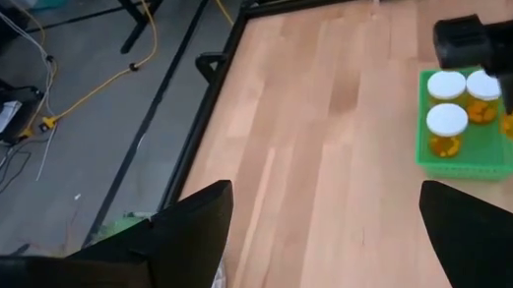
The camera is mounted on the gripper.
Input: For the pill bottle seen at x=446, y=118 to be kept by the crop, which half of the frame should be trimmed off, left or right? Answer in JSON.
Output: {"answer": "left"}
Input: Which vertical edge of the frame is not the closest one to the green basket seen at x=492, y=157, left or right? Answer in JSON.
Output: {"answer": "left"}
